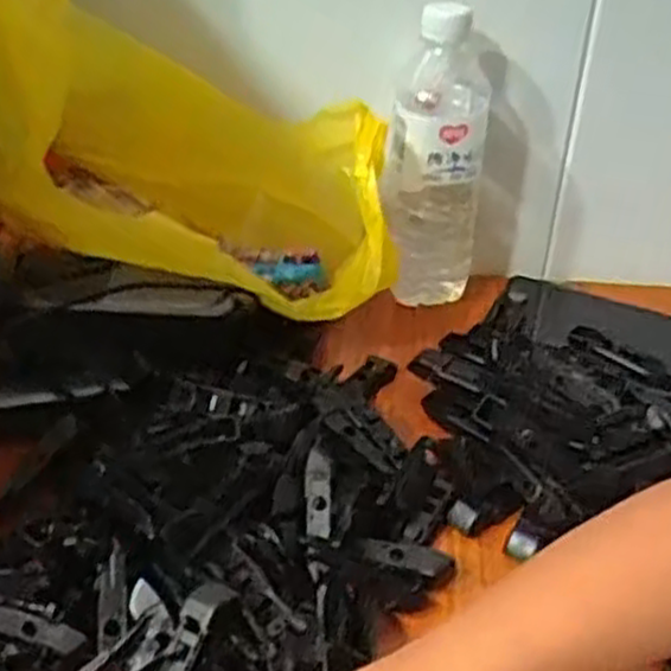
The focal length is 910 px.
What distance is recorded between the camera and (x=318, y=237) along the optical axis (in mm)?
646

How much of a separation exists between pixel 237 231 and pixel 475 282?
0.614 ft

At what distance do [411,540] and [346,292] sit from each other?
0.531 feet

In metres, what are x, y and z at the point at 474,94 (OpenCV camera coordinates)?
(0.101, -0.174, 0.658)

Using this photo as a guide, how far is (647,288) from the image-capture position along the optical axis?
0.70m

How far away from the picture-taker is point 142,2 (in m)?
0.72

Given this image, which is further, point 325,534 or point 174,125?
point 174,125

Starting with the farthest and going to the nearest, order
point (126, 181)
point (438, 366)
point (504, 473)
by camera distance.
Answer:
point (126, 181) > point (438, 366) > point (504, 473)

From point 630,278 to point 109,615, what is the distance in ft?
1.64

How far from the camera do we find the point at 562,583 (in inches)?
12.69

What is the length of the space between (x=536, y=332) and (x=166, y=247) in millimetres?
252

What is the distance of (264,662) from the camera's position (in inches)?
15.61

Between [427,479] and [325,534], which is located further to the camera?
[427,479]

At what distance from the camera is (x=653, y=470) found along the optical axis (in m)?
0.51

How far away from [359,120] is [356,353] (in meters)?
0.16

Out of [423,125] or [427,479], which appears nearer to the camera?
[427,479]

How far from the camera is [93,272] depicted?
0.55 metres

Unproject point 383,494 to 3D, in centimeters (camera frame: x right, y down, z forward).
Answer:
(2.5, 8.4, 47.9)

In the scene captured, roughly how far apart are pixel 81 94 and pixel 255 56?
6.73 inches

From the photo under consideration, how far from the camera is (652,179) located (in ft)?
1.98

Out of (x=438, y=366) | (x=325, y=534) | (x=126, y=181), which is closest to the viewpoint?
(x=325, y=534)

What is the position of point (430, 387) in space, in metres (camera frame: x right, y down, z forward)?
(0.062, 0.033, 0.589)

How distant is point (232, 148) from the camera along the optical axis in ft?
2.07
